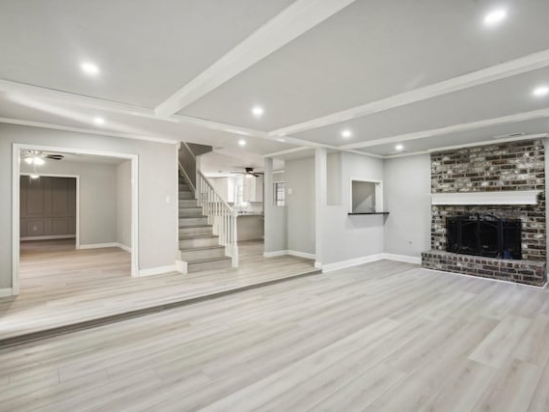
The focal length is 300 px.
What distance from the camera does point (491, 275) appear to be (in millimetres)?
5223

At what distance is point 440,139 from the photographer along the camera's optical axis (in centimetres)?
524

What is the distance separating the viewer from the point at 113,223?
8747 millimetres

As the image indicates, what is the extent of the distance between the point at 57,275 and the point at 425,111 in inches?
250

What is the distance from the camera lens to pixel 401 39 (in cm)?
214

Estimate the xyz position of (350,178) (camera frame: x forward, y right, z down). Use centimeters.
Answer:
(636, 162, -57)

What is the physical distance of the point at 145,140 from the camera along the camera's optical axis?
506cm

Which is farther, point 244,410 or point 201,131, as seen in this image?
point 201,131

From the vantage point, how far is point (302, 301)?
13.2 feet

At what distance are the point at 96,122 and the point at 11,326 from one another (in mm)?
2654

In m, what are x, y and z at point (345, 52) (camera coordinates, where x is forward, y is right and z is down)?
(2.33, 0.55, -1.20)

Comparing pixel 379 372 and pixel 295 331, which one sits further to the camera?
pixel 295 331

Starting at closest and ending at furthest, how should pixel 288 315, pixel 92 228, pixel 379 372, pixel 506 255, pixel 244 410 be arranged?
1. pixel 244 410
2. pixel 379 372
3. pixel 288 315
4. pixel 506 255
5. pixel 92 228

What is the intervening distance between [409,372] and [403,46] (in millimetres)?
2516

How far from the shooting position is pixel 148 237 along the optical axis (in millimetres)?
5087

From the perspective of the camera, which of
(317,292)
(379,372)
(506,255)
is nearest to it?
(379,372)

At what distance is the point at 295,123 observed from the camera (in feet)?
14.6

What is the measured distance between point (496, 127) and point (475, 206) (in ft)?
5.98

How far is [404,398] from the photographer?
205cm

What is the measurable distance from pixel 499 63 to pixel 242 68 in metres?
2.16

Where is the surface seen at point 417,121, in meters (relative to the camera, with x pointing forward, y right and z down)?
(4.22, 2.00, -1.19)

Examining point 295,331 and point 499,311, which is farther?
point 499,311

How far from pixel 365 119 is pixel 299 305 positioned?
105 inches
